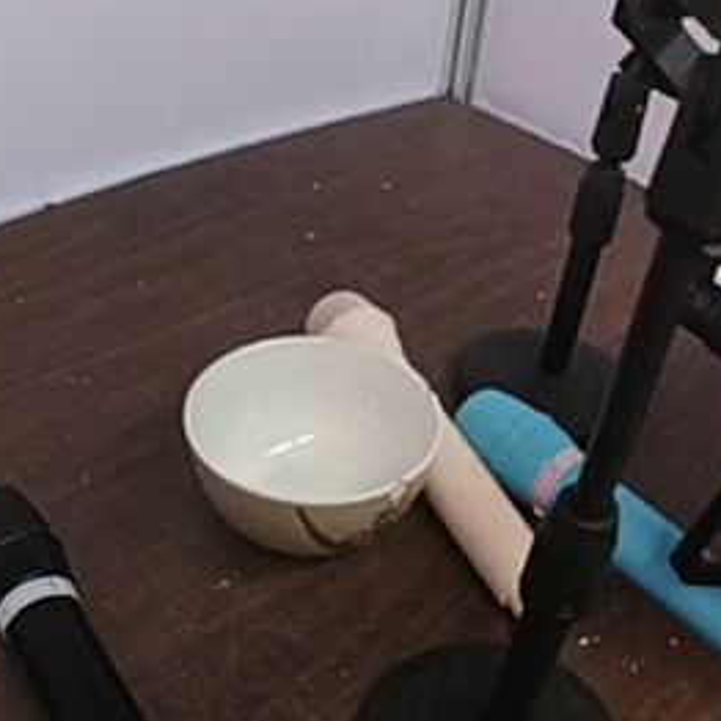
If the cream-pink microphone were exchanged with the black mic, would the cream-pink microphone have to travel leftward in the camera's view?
yes
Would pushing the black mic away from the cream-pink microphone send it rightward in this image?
no
